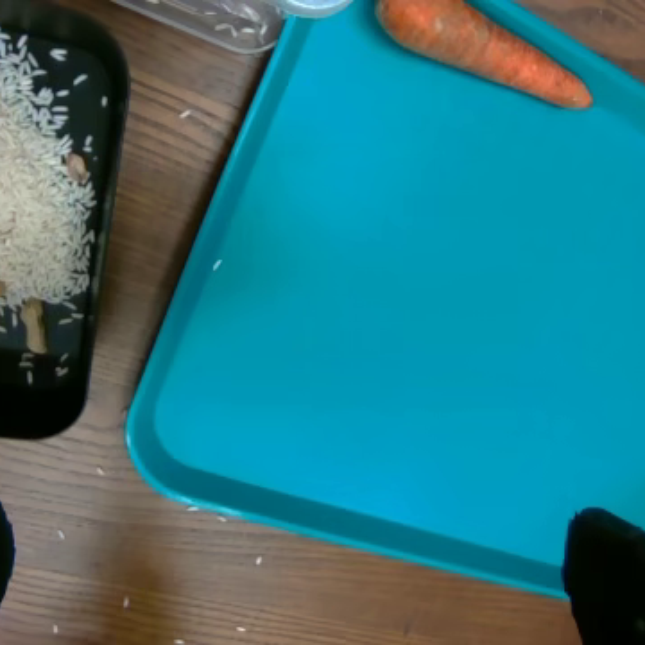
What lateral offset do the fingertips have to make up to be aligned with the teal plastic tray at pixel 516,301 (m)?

0.133 metres right.

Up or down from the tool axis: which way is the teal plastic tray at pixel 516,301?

Down.

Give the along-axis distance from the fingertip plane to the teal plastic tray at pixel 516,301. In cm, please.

Roughly 24.0 centimetres.

